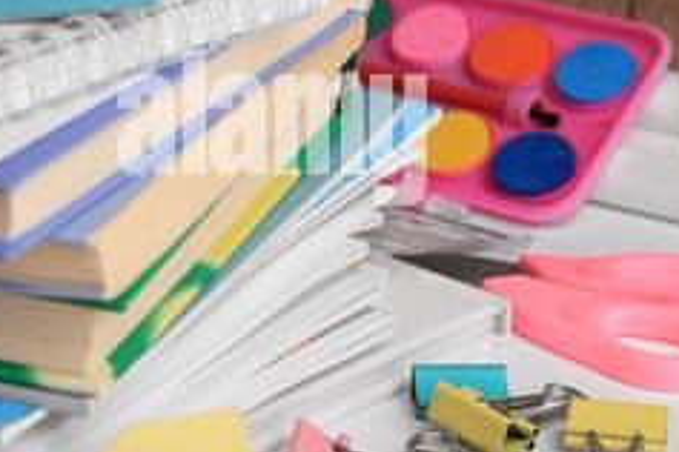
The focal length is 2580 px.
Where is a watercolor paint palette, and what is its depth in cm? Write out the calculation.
Location: (514, 90)
Edges: (373, 18), (620, 144)
Size in pixels = √((620 - 373)² + (144 - 18)²) = 277 px
Real size ≈ 9.0 cm
Distance = focal length · real size / size in pixels = 2580 · 9.0 / 277 = 83.8 cm
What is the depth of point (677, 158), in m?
0.825
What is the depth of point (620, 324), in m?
0.726
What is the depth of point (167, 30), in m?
0.624
